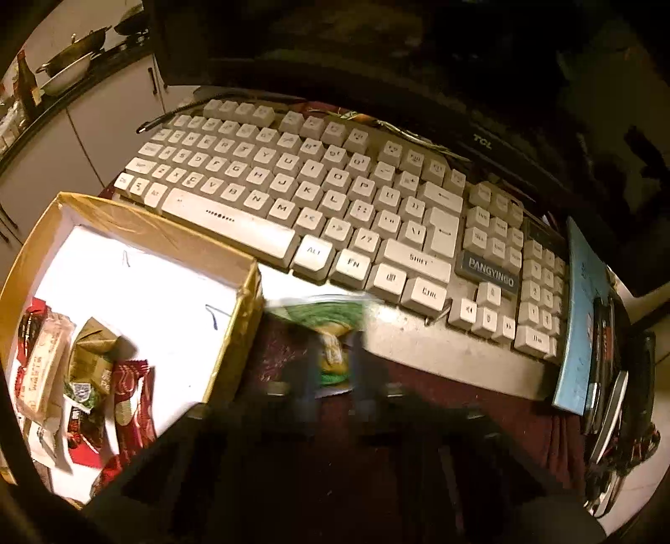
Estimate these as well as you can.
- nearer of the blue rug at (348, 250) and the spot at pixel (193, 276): No blue rug visible.
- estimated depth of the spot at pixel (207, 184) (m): 0.156
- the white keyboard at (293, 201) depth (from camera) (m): 0.160
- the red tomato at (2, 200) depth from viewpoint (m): No red tomato visible.
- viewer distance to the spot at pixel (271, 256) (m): 0.145
